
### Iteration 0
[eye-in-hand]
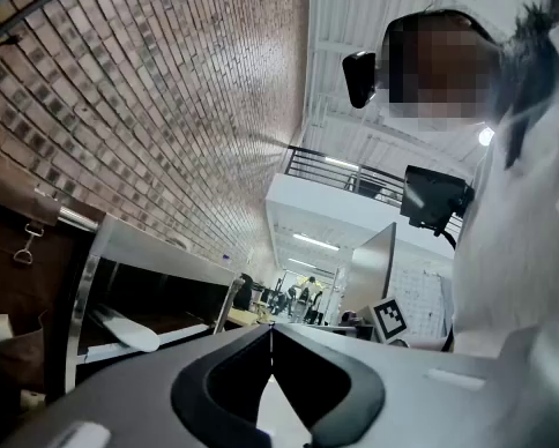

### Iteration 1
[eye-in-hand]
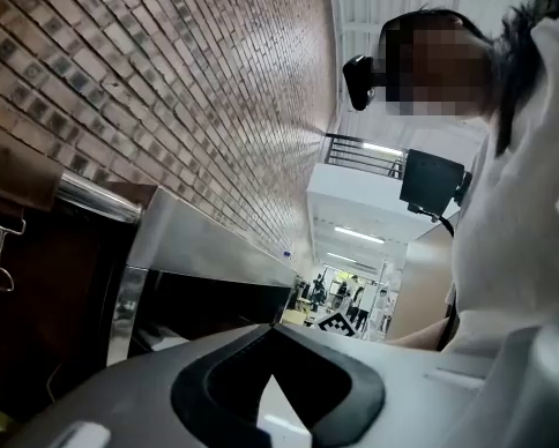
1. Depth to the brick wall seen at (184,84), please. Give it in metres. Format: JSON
{"value_m": 0.5}
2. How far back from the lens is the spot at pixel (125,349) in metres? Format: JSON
{"value_m": 0.1}
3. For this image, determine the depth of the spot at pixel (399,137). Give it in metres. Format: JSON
{"value_m": 4.1}
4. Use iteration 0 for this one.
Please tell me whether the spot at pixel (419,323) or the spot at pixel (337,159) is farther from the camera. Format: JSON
{"value": "spot at pixel (337,159)"}
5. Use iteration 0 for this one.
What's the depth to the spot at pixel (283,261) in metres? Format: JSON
{"value_m": 5.4}
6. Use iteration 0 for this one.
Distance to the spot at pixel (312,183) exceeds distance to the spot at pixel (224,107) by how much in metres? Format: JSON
{"value_m": 1.9}
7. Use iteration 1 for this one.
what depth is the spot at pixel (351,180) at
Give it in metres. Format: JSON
{"value_m": 2.7}
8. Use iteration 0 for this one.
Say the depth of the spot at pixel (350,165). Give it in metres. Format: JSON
{"value_m": 3.5}
